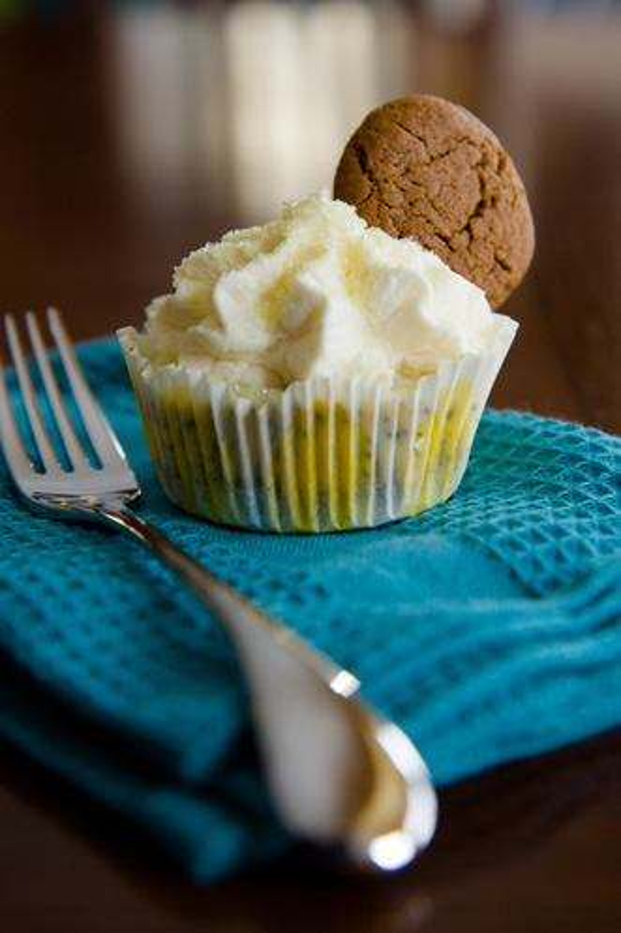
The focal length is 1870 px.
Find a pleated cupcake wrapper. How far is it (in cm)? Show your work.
Position in the image: (310, 443)
Endpoints: (149, 447), (471, 436)
Span in pixels = √((471 - 149)² + (447 - 436)²) = 322 px
Real span ≈ 5.5 cm
Distance from the camera = focal length · real span / span in pixels = 1870 · 5.5 / 322 = 31.9 cm
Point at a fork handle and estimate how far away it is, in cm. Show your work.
Position in the image: (308, 721)
Endpoints: (121, 507), (413, 853)
Span in pixels = √((413 - 121)² + (853 - 507)²) = 453 px
Real span ≈ 6.0 cm
Distance from the camera = focal length · real span / span in pixels = 1870 · 6.0 / 453 = 24.8 cm
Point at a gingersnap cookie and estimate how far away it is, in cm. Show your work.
Position in the image: (441, 188)
Endpoints: (364, 119), (528, 265)
Span in pixels = √((528 - 364)² + (265 - 119)²) = 220 px
Real span ≈ 4.1 cm
Distance from the camera = focal length · real span / span in pixels = 1870 · 4.1 / 220 = 34.8 cm
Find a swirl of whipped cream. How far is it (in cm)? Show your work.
Position in the image: (318, 303)
Endpoints: (149, 306), (486, 303)
Span in pixels = √((486 - 149)² + (306 - 303)²) = 337 px
Real span ≈ 5.7 cm
Distance from the camera = focal length · real span / span in pixels = 1870 · 5.7 / 337 = 31.6 cm
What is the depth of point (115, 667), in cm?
26.9
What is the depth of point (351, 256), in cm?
32.2
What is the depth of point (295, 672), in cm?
25.5
